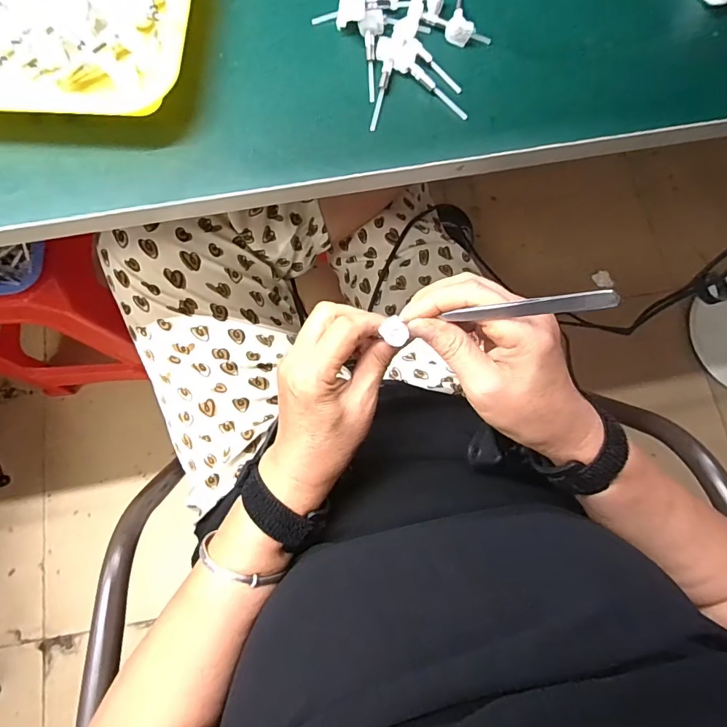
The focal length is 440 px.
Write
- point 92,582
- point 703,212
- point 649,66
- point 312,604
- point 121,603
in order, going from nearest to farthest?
point 312,604, point 649,66, point 121,603, point 92,582, point 703,212

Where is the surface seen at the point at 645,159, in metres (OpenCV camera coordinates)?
(0.661, -0.480, 1.018)

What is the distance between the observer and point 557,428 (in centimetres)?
26.3

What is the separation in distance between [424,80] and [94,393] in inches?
37.12

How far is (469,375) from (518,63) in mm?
239

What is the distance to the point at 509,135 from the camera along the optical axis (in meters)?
0.306

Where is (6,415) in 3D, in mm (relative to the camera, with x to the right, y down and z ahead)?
(-796, 114, 960)

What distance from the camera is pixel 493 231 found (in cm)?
104.7

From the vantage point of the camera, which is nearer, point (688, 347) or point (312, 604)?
point (312, 604)

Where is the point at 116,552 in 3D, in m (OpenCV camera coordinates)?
(-0.208, 0.158, 0.373)

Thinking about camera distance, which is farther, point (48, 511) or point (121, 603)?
point (48, 511)

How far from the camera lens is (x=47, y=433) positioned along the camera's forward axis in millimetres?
945

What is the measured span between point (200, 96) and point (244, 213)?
0.421ft

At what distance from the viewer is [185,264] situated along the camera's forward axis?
0.400 metres

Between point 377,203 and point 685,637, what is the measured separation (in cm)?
44.9

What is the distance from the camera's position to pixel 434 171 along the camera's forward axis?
304mm

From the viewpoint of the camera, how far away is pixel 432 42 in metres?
0.311

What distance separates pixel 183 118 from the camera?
29.5 cm

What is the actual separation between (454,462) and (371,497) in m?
0.074

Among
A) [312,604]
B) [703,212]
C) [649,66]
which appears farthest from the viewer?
[703,212]

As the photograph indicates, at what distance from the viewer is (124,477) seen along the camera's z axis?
3.069 ft

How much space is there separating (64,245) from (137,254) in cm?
22.8
